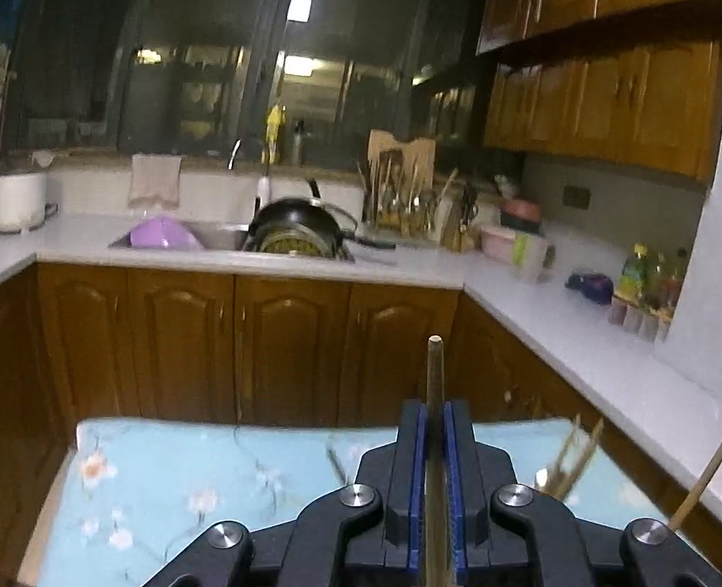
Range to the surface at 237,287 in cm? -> 120.8 cm
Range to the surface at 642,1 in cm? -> 72.8 cm
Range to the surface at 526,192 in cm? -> 197.8 cm
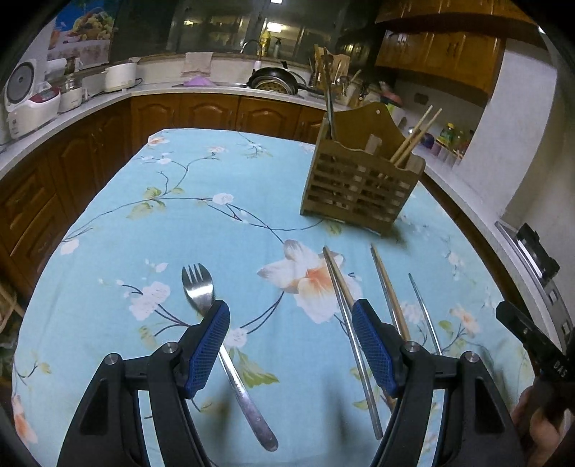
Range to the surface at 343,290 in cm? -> 23.5 cm
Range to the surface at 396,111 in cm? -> 113.3 cm
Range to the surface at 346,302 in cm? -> 22.4 cm
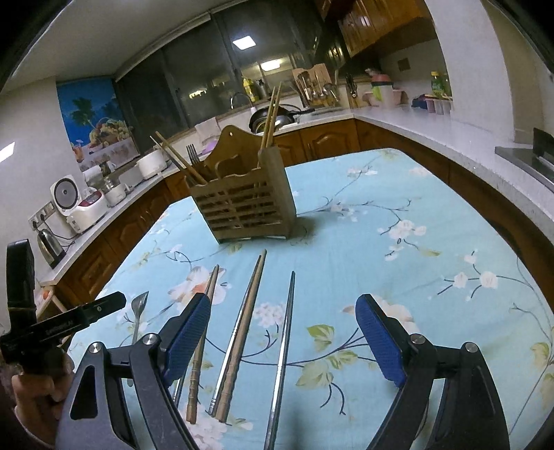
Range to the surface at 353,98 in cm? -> 132.0 cm
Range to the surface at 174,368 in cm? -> 6.3 cm
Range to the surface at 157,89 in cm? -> 155.2 cm
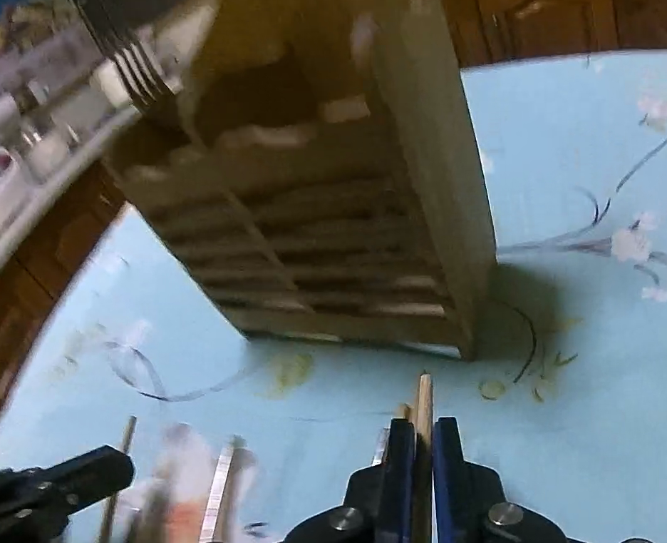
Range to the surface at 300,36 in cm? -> 16.9 cm
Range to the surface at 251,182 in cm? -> 15.7 cm
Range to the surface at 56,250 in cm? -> 99.2 cm
